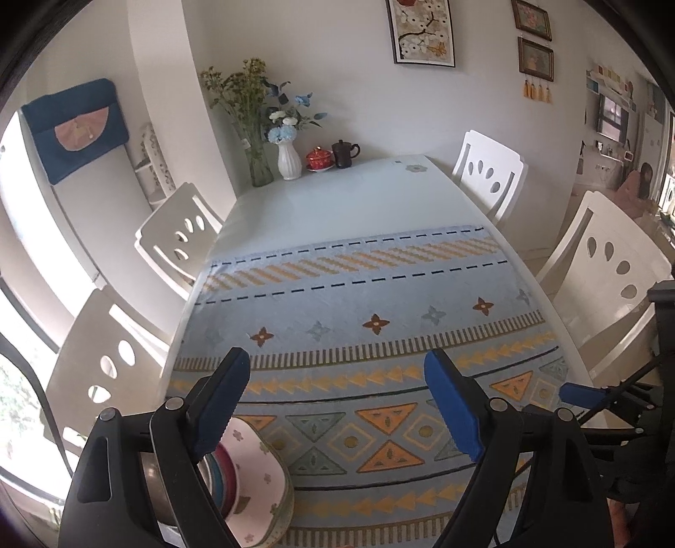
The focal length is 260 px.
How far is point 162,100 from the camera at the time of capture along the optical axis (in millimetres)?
590

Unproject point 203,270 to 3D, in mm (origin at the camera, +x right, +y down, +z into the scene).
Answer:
(-334, -27, 605)

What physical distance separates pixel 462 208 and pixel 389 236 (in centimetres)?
25.6

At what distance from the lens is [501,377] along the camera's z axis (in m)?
0.311

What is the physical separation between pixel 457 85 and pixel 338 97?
0.514 meters

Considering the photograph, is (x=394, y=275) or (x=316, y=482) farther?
(x=394, y=275)

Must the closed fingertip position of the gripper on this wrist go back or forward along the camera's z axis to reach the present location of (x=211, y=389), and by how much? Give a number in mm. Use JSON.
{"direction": "back", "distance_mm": 49}

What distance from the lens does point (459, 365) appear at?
342mm

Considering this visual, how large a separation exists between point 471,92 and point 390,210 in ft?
2.481

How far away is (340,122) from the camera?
889 mm

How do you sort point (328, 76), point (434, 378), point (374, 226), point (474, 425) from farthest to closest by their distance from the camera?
1. point (328, 76)
2. point (374, 226)
3. point (434, 378)
4. point (474, 425)

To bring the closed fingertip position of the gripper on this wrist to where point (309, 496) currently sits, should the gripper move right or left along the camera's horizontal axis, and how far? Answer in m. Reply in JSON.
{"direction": "left", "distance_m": 0.032}

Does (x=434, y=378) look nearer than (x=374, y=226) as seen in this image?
Yes

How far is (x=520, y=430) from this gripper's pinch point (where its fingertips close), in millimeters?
96

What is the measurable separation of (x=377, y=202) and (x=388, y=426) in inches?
23.26

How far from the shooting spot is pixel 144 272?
3.214 ft

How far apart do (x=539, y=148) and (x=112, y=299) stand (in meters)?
1.786

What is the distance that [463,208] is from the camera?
25.23 inches

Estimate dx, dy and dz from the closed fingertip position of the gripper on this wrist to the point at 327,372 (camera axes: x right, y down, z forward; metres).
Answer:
(-0.010, 0.102, 0.242)

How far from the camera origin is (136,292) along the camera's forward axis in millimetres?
914

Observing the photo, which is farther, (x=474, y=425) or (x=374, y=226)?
(x=374, y=226)

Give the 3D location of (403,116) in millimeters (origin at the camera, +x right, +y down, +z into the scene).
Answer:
(281, -672, 875)

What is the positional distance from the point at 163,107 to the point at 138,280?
0.751m

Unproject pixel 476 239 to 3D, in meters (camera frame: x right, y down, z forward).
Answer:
(0.333, -0.098, 0.537)

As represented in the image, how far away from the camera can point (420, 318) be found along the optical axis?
1.363ft

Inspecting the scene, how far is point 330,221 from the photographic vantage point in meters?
0.669

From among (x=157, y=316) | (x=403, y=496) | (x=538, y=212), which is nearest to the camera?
(x=403, y=496)
